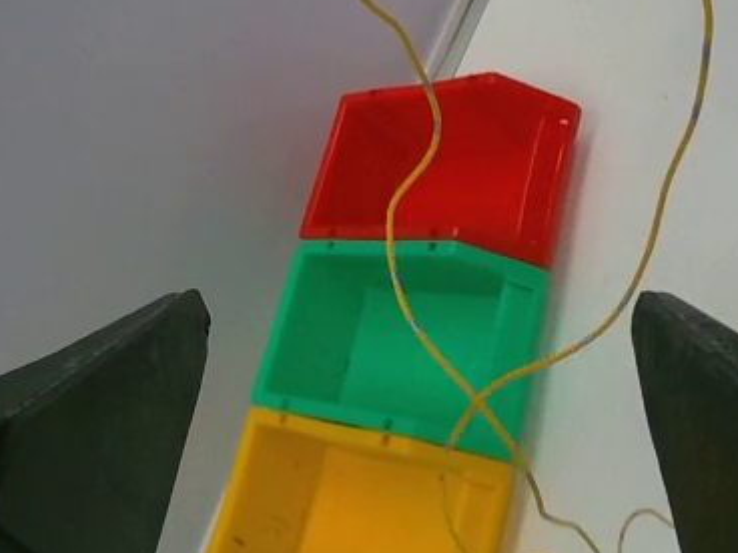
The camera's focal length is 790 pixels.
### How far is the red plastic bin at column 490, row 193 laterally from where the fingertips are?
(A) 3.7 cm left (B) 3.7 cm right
(B)

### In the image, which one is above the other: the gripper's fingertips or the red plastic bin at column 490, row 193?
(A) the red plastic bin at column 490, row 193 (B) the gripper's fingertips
(A)

